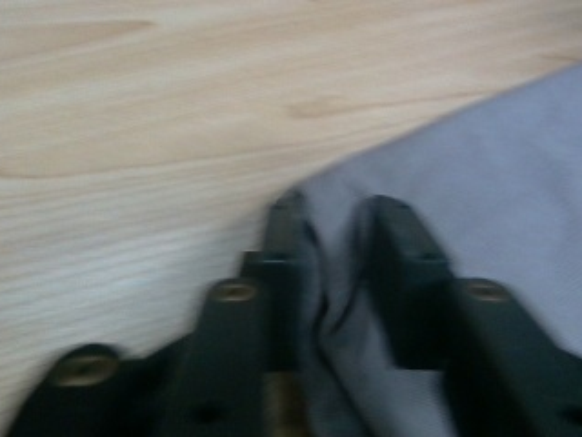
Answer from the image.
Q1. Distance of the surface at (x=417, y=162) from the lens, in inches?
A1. About 4.7 inches from the camera.

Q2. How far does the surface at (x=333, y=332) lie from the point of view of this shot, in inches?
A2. Depth: 3.5 inches.

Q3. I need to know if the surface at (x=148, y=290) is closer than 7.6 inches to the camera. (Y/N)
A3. Y.

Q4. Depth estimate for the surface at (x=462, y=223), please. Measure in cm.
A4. Around 10.8 centimeters.

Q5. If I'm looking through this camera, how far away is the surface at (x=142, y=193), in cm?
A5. Its depth is about 11.7 centimeters.

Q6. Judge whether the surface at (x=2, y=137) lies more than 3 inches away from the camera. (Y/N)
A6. Y.

